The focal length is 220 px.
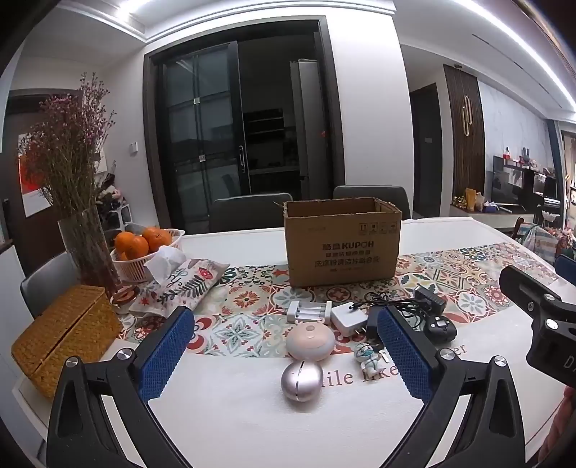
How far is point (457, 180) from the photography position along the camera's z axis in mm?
2136

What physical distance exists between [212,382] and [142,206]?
1.875m

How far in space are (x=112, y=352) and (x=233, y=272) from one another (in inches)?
13.70

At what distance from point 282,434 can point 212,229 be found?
32.15 inches

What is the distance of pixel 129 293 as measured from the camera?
0.420 metres

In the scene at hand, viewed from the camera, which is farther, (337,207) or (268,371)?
(337,207)

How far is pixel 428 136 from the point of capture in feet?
8.424

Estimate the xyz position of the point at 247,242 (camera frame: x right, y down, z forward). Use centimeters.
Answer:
(-12.3, -0.7, 71.5)

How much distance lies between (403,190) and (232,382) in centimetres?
102.6

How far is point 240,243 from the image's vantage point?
0.714 metres

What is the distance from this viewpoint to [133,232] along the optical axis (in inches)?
62.28

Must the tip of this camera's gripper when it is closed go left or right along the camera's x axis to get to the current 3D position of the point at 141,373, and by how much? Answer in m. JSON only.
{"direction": "left", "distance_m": 0.052}

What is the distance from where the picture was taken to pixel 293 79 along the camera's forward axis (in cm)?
144.0

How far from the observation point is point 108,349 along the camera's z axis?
28.4 centimetres

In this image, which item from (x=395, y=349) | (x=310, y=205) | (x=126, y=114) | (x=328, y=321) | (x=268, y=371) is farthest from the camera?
(x=126, y=114)

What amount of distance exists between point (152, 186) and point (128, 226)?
41.6cm

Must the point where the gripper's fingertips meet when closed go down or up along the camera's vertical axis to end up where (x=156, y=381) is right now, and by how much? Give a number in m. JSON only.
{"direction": "down", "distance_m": 0.019}

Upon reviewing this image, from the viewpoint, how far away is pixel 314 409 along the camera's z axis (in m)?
0.207

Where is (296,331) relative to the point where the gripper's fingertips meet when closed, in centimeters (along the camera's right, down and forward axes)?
(1.5, 8.9, 17.0)

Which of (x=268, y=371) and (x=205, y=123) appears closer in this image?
(x=268, y=371)

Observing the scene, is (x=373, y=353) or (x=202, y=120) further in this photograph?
(x=202, y=120)

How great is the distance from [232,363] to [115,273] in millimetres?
410

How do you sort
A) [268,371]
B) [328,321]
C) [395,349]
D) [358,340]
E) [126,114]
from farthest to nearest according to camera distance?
[126,114] > [328,321] > [358,340] > [268,371] > [395,349]

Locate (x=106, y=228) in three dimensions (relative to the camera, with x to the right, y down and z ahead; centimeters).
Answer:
(-158.0, -14.2, 148.3)

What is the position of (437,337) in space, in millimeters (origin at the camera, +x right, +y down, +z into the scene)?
(226, 138, 250)

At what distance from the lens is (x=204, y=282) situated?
43.6 centimetres

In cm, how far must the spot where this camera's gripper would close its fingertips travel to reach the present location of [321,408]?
18.2
